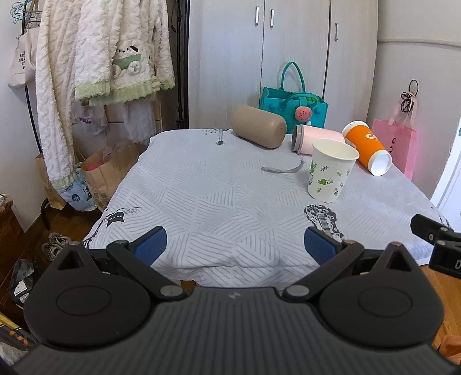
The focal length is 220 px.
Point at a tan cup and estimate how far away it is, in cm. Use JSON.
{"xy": [258, 130], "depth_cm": 43.9}
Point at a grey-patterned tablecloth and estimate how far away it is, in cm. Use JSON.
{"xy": [216, 196], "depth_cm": 30.3}
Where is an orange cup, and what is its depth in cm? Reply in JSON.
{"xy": [367, 147], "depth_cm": 39.4}
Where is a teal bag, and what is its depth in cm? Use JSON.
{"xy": [292, 108], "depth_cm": 83.7}
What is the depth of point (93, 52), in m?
0.437
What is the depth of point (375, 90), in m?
1.005
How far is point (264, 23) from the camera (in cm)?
80.7
